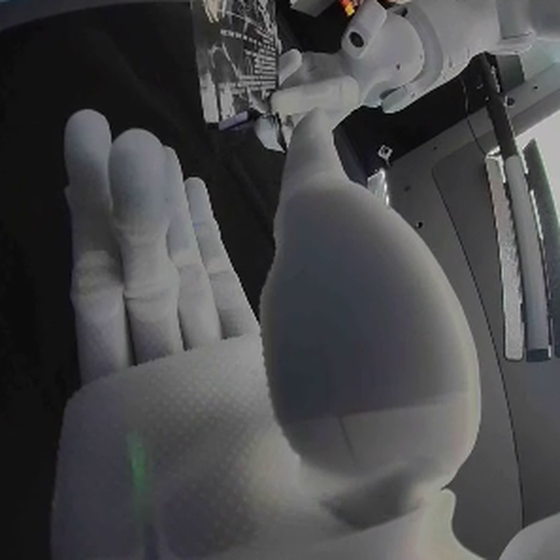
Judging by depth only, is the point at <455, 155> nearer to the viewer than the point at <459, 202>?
no

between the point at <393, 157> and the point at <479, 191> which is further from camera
point at <393, 157>

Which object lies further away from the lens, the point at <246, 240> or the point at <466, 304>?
point at <466, 304>

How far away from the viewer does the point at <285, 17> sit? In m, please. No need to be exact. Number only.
2.0

